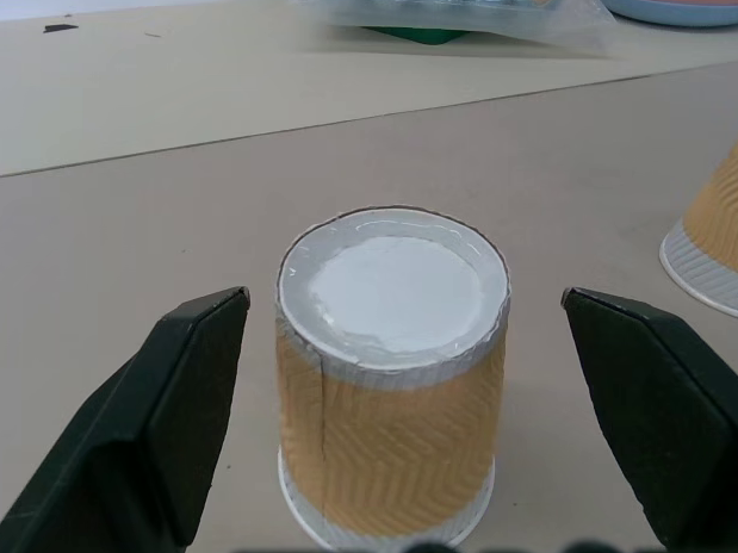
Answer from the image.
Q: If I'm looking through this camera, how far away is point 420,292? Answer in a sentence.
A: Point 420,292 lies at roughly 0.098 m from the camera.
Q: Which is nearer in depth, point 203,383 or point 283,497? Answer in a sentence.
A: Looking at point 203,383 and point 283,497, the camera sits closer to point 203,383.
Q: between point 577,23 and point 312,212 which is further from camera
Answer in a sentence.
A: Of point 577,23 and point 312,212, the one with the larger depth is point 577,23.
Q: Distance of point 388,58 from the lens? Answer in a sentence.
A: The depth of point 388,58 is 0.422 m.
